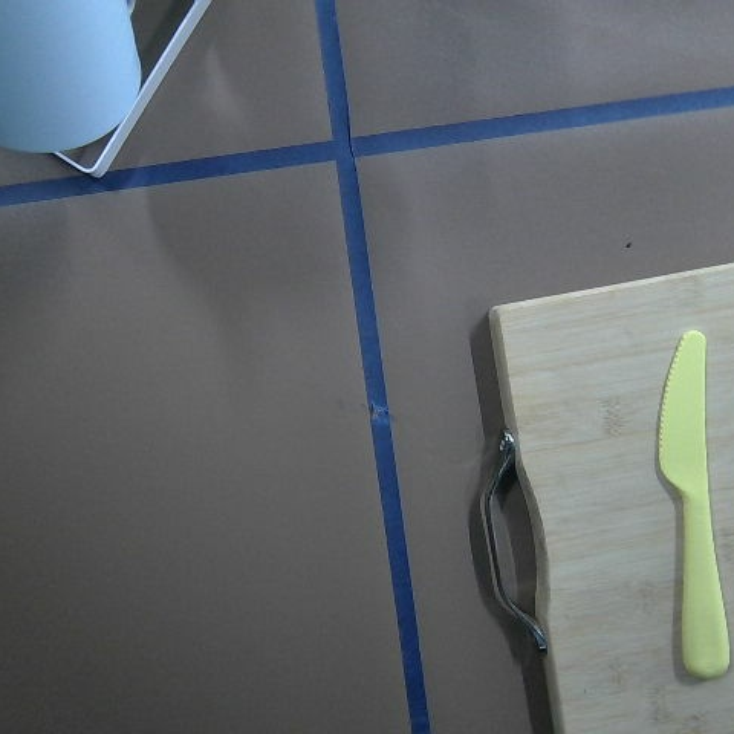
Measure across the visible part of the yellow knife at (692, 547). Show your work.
Real span ≈ 16.6 cm
Opposite edges: (677, 342), (703, 679)
Span in pixels = √((703 − 677)² + (679 − 342)²) = 338 px
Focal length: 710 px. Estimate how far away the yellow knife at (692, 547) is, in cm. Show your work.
Distance = focal length × real span ÷ span in pixels = 710 × 16.6 ÷ 338 = 34.9 cm
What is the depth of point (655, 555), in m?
0.348
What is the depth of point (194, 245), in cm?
35.6
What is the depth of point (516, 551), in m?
0.364
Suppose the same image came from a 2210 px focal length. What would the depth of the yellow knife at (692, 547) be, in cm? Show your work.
Distance = focal length × real span ÷ span in pixels = 2210 × 16.6 ÷ 338 = 108.5 cm
